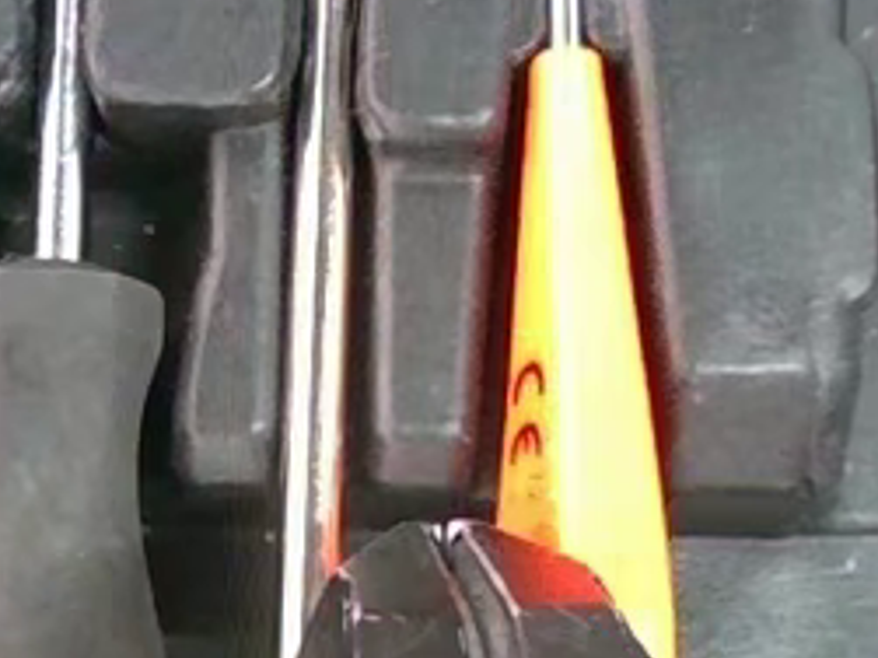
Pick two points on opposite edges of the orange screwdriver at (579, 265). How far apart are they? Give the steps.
Real size ≈ 1.2 cm
Opposite edges: (497, 269), (644, 263)
Size in the image = sqrt((644 - 497)^2 + (269 - 263)^2) = 147 px
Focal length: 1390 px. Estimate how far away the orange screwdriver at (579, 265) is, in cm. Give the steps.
Distance = focal length * real size / size in the image = 1390 * 1.2 / 147 = 11.3 cm
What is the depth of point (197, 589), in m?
0.112
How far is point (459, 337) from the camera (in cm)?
10.9
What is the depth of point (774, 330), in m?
0.105
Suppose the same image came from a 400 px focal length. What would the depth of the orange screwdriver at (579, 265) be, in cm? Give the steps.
Distance = focal length * real size / size in the image = 400 * 1.2 / 147 = 3.3 cm
